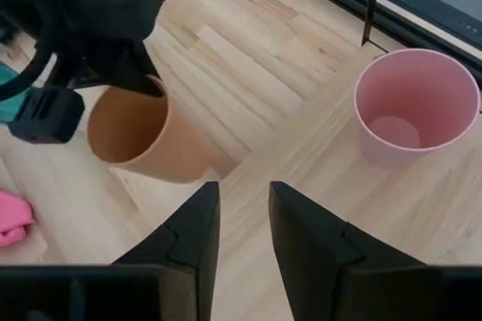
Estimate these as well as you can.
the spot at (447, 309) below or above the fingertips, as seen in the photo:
below
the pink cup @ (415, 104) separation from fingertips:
26.6 centimeters
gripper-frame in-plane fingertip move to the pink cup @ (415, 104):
17.1 centimeters to the right, 2.3 centimeters down
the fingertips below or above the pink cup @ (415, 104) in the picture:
below
